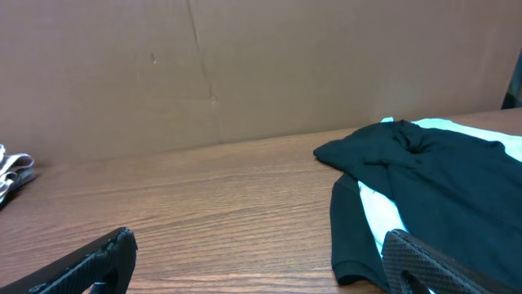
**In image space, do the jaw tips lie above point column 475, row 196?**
no

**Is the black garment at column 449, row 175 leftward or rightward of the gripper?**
right

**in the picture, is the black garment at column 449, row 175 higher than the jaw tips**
yes

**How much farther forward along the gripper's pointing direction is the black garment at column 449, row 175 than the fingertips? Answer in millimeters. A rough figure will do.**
around 239 millimetres

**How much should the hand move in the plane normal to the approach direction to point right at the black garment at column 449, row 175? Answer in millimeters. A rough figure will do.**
258 millimetres to the right, then 114 millimetres down

